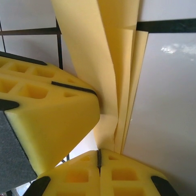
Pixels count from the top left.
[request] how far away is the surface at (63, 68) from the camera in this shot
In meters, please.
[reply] 0.100 m
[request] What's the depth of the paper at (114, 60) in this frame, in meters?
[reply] 0.066 m
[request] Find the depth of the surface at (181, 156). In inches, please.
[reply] 2.4 in
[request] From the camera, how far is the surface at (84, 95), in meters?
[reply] 0.071 m
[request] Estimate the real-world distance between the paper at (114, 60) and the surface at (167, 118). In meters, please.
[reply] 0.031 m
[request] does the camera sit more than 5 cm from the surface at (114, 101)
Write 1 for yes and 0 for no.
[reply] 1
